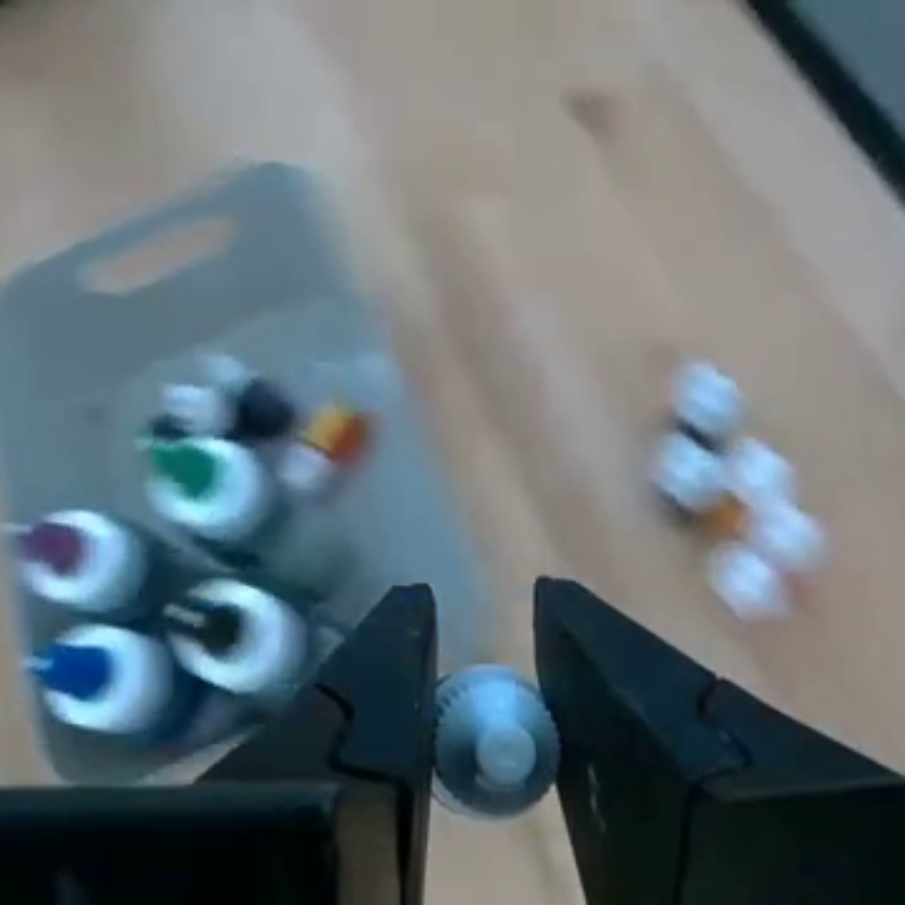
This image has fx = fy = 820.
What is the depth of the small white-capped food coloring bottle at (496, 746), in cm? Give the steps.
True size: about 1.6 cm
Edges: (494, 816), (499, 667)
Apparent size = sqrt((499 - 494)^2 + (816 - 667)^2) = 149 px
Depth = focal length * true size / apparent size = 820 * 1.6 / 149 = 8.8 cm
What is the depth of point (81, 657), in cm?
21.2
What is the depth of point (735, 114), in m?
0.35
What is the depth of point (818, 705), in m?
0.27
